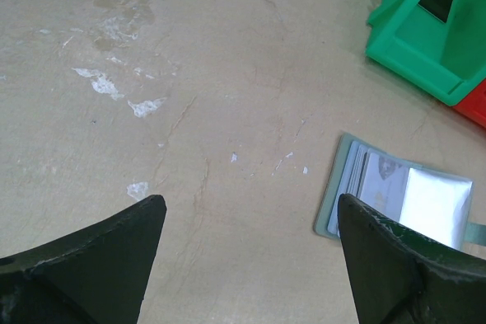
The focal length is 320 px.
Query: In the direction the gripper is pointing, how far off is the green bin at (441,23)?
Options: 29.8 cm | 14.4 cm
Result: 29.8 cm
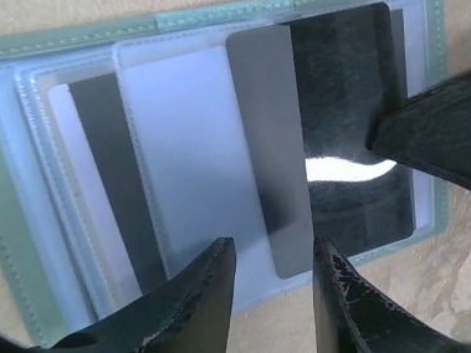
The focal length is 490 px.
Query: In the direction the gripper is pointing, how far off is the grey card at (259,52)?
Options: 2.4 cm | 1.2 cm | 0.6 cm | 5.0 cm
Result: 5.0 cm
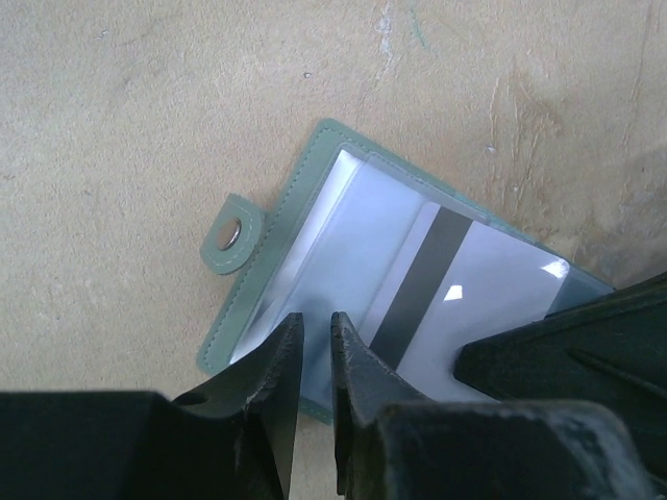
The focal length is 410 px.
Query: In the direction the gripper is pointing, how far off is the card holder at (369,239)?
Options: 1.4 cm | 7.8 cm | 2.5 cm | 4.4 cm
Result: 2.5 cm
